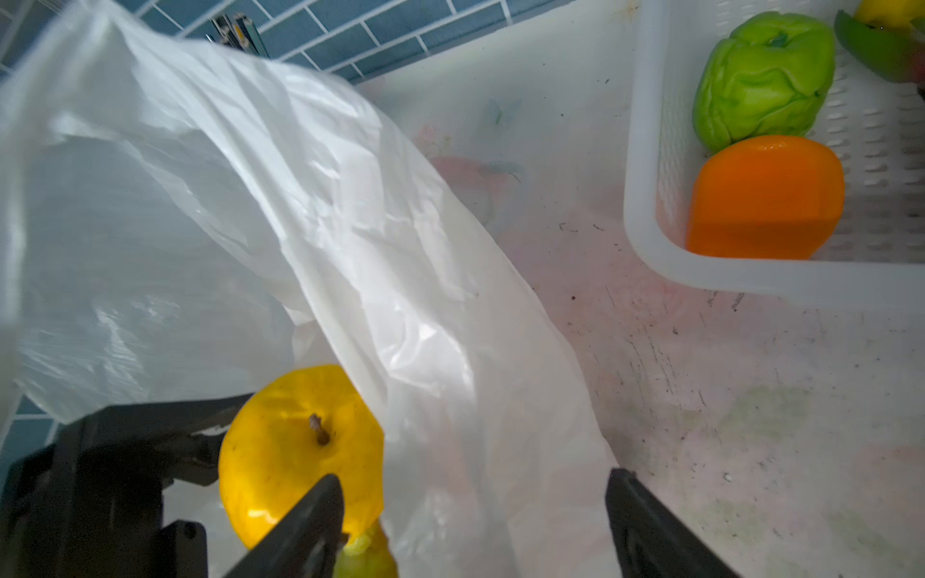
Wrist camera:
Determine which of the green fruit at pixel [766, 83] and the bag at pixel [268, 185] is farther from the gripper's fingertips and name it. green fruit
Destination is the orange toy fruit at pixel [769, 187]. Moving the bag at pixel [268, 185] there: closer to the camera or farther from the camera? farther
right or left: where does the bag at pixel [268, 185] have to go to get to the orange toy fruit at pixel [769, 187]? right
Picture-wise, does getting the orange toy fruit at pixel [769, 187] to the green fruit at pixel [766, 83] require moving it down or up? up
